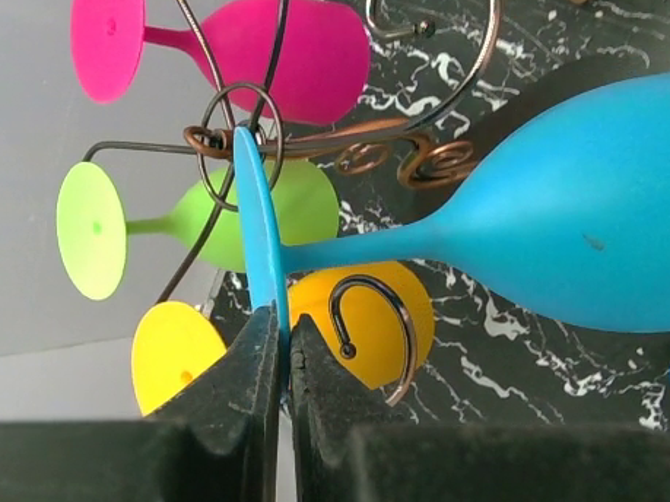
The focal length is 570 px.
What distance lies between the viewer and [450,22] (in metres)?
0.54

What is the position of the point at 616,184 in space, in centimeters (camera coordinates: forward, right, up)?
(15.0, 7.1, 1.7)

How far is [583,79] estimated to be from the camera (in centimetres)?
45.5

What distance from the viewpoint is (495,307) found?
0.52 m

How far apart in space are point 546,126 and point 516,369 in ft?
1.24

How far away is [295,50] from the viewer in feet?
1.14

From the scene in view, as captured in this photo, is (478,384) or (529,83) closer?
(529,83)

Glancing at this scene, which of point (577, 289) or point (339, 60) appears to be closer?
point (577, 289)

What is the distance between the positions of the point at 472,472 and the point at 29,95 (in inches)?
23.14

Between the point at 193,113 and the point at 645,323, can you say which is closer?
the point at 645,323

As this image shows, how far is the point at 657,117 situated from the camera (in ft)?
0.51

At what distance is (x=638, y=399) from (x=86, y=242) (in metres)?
0.41

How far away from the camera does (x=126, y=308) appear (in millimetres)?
728

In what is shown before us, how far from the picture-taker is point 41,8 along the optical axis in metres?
0.49

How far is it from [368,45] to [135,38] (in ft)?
0.55

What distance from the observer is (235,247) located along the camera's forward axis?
363 millimetres

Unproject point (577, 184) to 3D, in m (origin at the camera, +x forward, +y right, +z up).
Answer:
(0.153, 0.063, 0.017)
